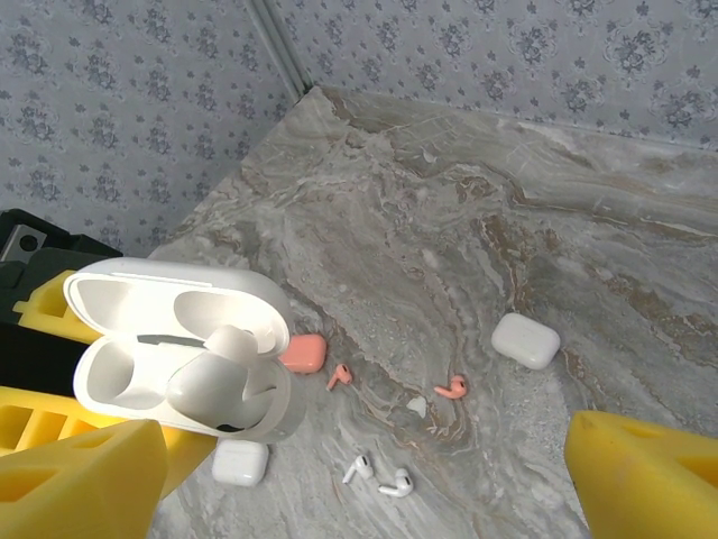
In image coordinates, the gripper lies on the following side of the white case at <128, 298>: right.
Vertical direction of the white earbud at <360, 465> from the white case at <128, 298> in the frame: down
Along the camera's depth axis, the white case at <128, 298> relative to the white earbud is closer.
The side of the image the white case at <128, 298> must move toward to reach the white earbud is the right.
